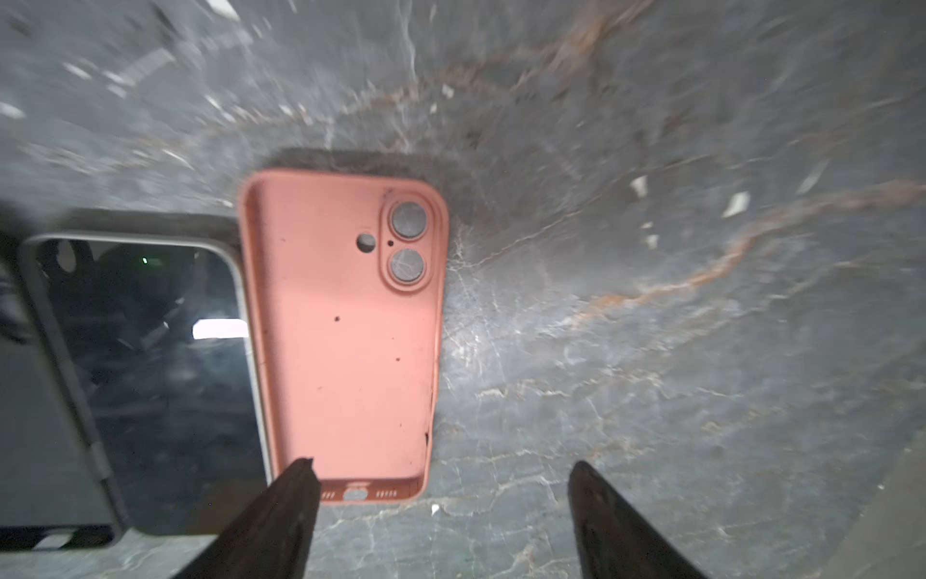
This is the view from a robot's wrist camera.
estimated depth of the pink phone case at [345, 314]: 0.140 meters.
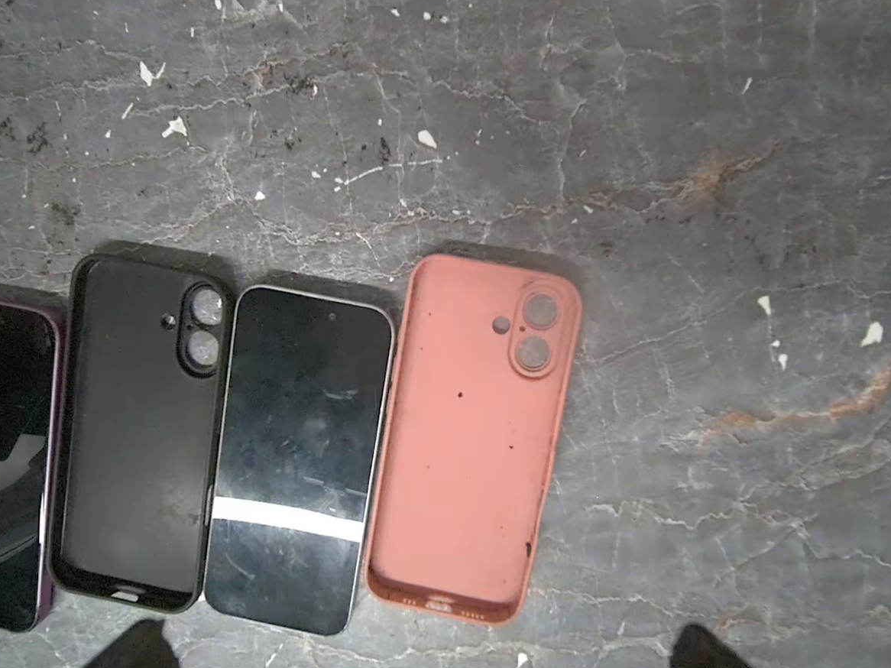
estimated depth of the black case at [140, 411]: 0.240 meters.
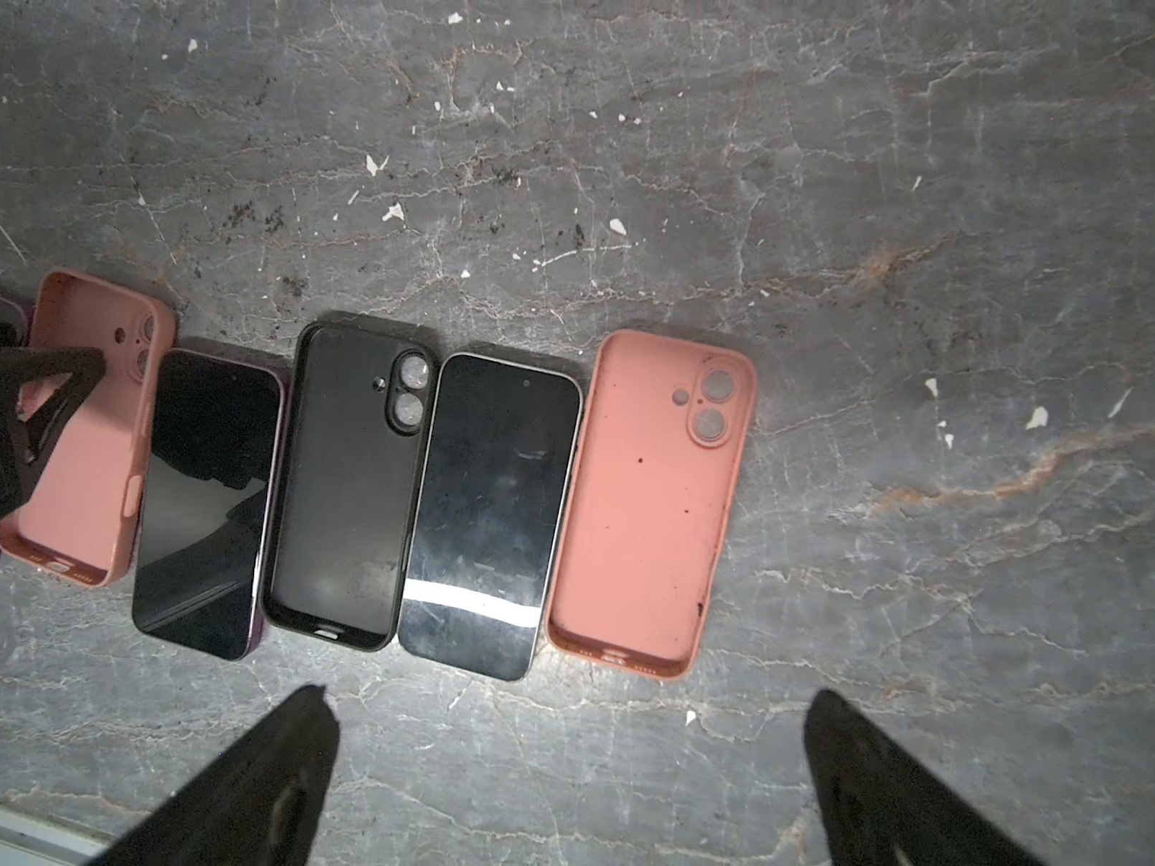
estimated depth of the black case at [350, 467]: 0.251 meters.
